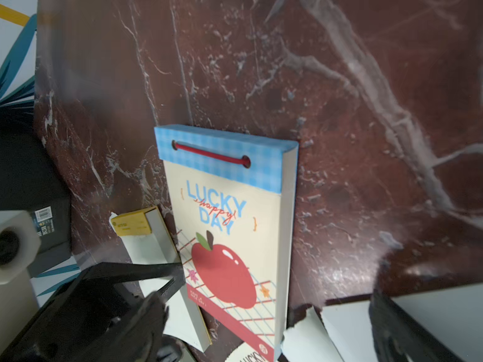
In the camera picture, the vertical way to aim at the thin apple-printed cover page at 227,213 is up.
The approach depth from the fingertips to the thin apple-printed cover page at 227,213 is about 3.8 cm.
The side of the gripper that the thin apple-printed cover page at 227,213 is on is the left.
